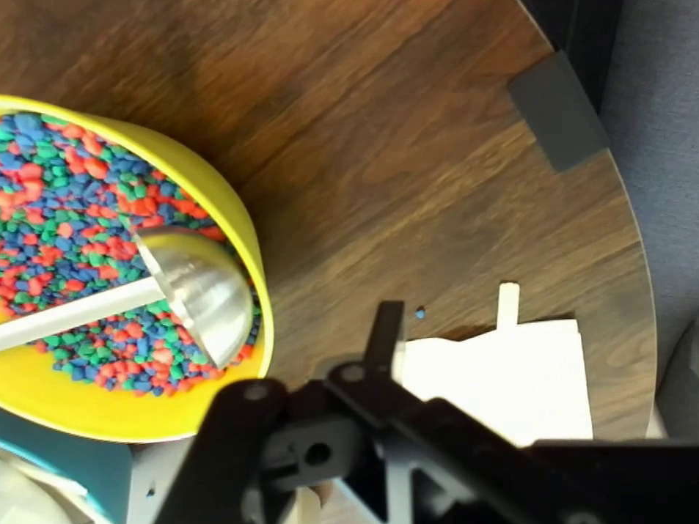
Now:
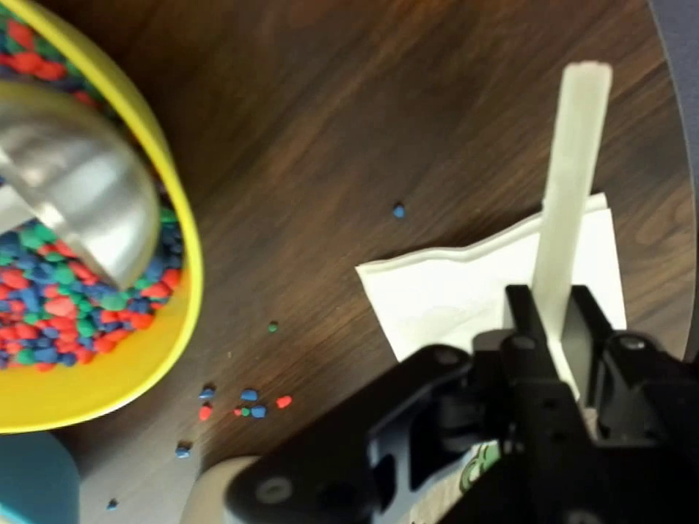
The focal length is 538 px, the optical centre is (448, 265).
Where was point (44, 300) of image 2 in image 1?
[152, 348]
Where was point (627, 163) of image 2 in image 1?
[604, 306]
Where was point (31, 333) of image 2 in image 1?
[136, 369]
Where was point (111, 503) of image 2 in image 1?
[150, 493]
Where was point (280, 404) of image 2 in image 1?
hidden
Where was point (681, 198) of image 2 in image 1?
[646, 336]
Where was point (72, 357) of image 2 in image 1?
[160, 389]
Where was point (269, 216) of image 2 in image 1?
[321, 301]
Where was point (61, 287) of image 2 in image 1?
[167, 343]
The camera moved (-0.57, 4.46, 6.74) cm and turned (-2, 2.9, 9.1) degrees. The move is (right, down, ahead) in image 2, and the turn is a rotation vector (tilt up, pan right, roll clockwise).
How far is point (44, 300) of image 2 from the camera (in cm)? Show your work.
Match in image 1: (152, 348)
Lens distortion: small
Without the rotation = (152, 348) rotated by (2, -2.9, -9.1) degrees = (134, 380)
Parallax in x = 134 - 44 = 90 px
Pixels from centre = 134 - 448 = -314 px
Depth = (focal length × move right - pixels from centre × move ahead) / parallax = (538 × (-0.57) - (-314) × 6.74) / 90 = (-306.66 - (-2116.36)) / 90 = 1809.7 / 90 = 20.1 cm
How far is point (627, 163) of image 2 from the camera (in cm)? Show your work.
Match in image 1: (604, 306)
Lens distortion: small
Without the rotation = (604, 306) rotated by (2, -2.9, -9.1) degrees = (578, 264)
Parallax in y = 264 - 163 = 101 px
Pixels from centre = 264 - 265 = -1 px
Depth = (focal length × move down - pixels from centre × move ahead) / parallax = (538 × 4.46 - (-1) × 6.74) / 101 = (2399.48 - (-6.74)) / 101 = 2406.22 / 101 = 23.8 cm
